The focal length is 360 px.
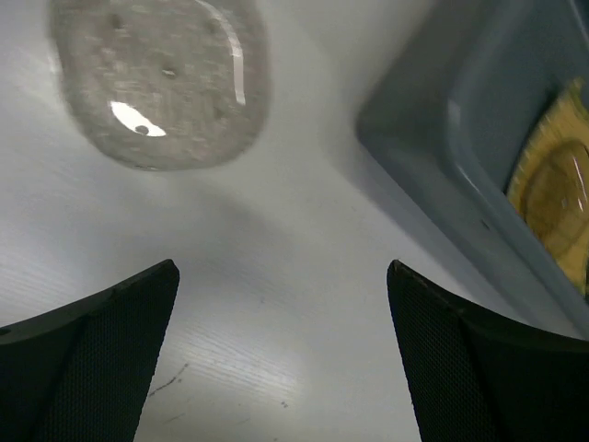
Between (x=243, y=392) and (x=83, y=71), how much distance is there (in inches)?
11.82

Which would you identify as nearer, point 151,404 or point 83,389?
point 83,389

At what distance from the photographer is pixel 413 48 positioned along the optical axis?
319 millimetres

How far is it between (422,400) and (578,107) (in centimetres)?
51.3

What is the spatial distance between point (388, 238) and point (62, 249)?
0.969 ft

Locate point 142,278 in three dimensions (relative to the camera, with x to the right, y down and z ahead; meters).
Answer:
(-0.050, 0.018, 0.118)

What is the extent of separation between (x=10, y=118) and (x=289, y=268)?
0.237m

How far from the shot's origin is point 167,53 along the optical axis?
10.40 inches

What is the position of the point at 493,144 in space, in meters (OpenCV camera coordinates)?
(0.232, -0.093, 0.417)

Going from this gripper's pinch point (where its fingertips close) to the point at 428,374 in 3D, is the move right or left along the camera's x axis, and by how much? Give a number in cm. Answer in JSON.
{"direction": "right", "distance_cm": 4.4}

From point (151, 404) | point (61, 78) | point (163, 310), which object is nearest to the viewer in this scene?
point (163, 310)

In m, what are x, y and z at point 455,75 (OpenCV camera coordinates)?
(0.090, -0.083, 0.201)

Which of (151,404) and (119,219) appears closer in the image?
(119,219)

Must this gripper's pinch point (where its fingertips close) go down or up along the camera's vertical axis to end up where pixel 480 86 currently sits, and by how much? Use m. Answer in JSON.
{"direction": "up", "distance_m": 0.097}

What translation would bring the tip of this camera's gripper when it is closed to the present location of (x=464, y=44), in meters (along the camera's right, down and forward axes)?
(0.104, -0.120, 0.057)

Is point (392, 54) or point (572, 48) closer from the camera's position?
point (392, 54)

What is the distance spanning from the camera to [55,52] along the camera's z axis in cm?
23.7

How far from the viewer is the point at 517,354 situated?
0.197 ft

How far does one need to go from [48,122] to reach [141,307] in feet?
0.653

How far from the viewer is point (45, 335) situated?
73 millimetres

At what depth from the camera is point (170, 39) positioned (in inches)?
10.37

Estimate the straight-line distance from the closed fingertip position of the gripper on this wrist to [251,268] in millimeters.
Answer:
179

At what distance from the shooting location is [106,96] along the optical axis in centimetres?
25.3

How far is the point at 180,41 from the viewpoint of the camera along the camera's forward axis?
0.266 metres

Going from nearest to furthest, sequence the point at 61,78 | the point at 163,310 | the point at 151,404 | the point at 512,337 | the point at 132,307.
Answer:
1. the point at 512,337
2. the point at 132,307
3. the point at 163,310
4. the point at 61,78
5. the point at 151,404

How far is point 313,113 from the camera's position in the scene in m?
0.321

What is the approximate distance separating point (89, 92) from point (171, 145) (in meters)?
0.064
